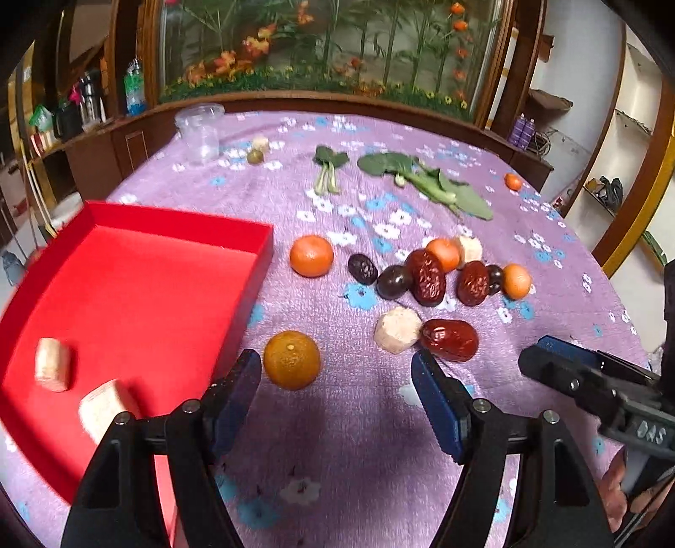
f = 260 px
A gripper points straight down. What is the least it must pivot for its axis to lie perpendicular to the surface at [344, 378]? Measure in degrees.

0 deg.

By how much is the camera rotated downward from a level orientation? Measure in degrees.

47 deg.

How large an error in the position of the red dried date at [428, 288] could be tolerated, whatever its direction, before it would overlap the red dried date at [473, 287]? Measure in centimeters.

2 centimeters.

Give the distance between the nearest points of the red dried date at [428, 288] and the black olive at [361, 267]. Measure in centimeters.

3 centimeters.

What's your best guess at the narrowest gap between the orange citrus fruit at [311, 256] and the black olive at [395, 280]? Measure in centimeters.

4 centimeters.

